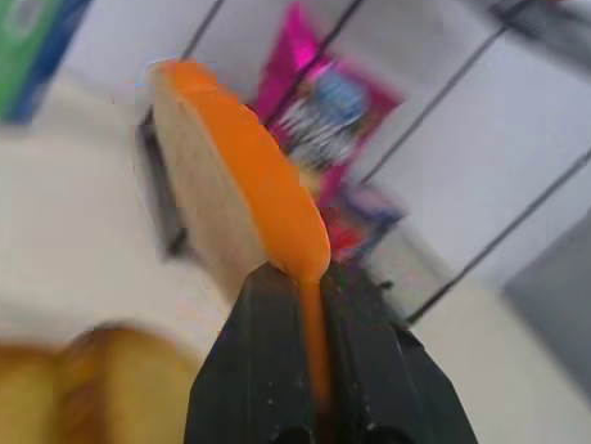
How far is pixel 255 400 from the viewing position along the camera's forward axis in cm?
6.1

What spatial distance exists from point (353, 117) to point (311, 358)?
38.5 cm

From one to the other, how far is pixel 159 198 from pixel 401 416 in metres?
0.39

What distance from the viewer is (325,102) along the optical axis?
1.377ft

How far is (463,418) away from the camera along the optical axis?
0.07m

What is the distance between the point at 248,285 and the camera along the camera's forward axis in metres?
0.08

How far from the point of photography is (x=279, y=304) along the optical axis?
7.4 centimetres

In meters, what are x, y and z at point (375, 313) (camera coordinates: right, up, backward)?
(0.012, -0.013, -0.075)

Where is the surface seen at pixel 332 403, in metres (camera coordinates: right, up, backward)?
(0.005, -0.025, -0.070)

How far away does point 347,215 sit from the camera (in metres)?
0.52

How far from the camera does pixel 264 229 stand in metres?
0.09

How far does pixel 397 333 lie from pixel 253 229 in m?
0.03

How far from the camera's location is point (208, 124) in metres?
0.10

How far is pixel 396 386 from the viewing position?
6.5cm

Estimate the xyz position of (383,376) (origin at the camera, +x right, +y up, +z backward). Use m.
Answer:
(0.011, -0.020, -0.065)
